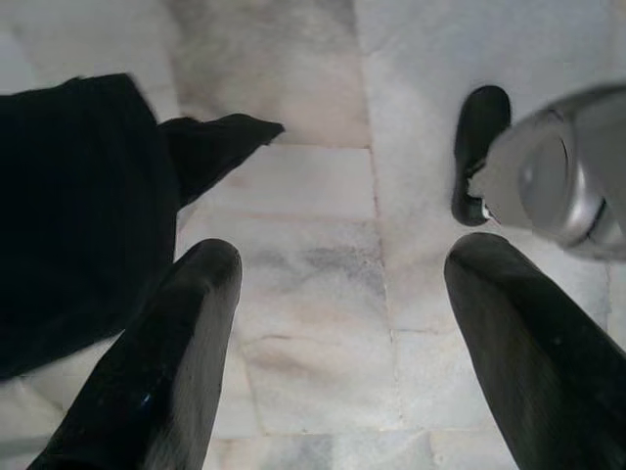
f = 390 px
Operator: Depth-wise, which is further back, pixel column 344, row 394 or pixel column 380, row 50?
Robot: pixel column 344, row 394
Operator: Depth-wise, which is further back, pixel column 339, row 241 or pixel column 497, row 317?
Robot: pixel column 339, row 241
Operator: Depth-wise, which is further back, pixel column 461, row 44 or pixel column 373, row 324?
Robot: pixel column 373, row 324
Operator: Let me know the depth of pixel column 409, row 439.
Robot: 69.4 cm
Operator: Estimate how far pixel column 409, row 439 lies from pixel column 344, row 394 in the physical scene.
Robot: 13.8 cm
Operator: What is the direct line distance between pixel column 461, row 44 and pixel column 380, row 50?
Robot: 10.7 cm
